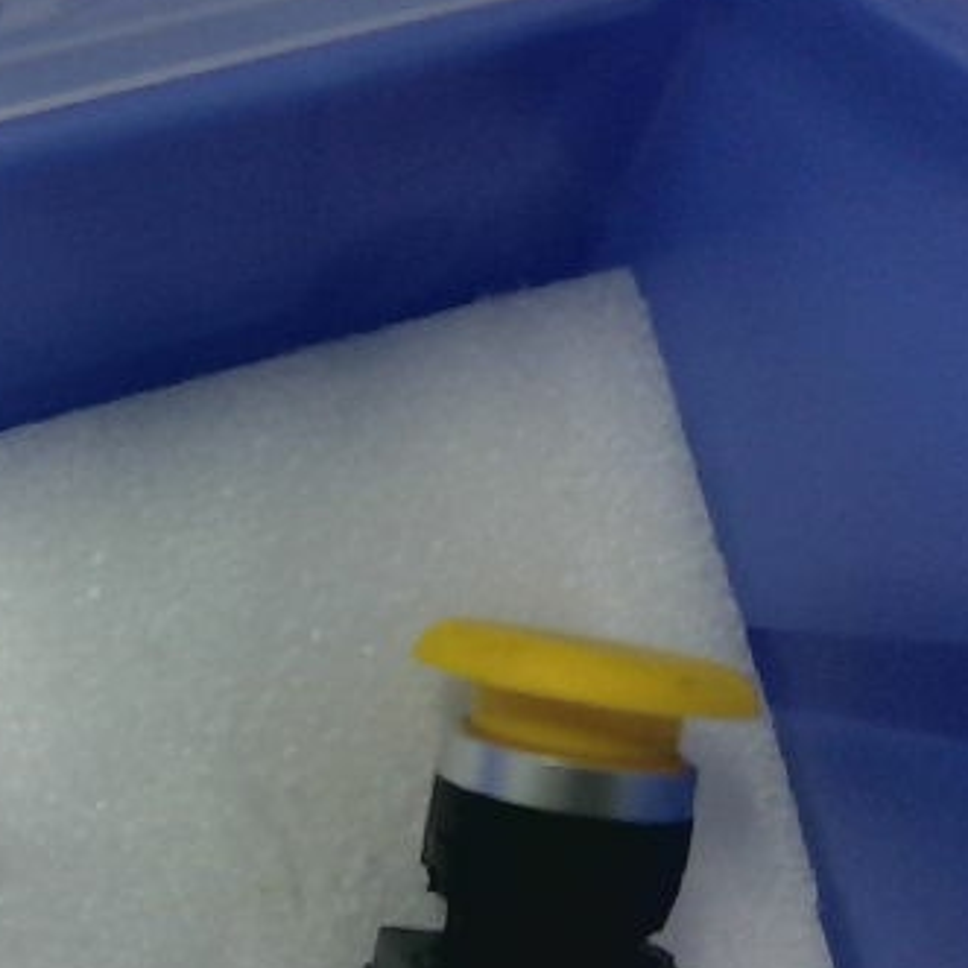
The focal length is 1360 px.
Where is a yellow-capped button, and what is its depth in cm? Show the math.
Pixel: (595, 703)
Endpoints: (572, 763), (595, 639)
Size in the image = √((595 − 572)² + (763 − 639)²) = 126 px
Physical size ≈ 1.3 cm
Distance from the camera = focal length × physical size ÷ size in the image = 1360 × 1.3 ÷ 126 = 14.0 cm
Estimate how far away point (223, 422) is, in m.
0.167
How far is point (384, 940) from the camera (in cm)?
15.9
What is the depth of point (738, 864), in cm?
17.7
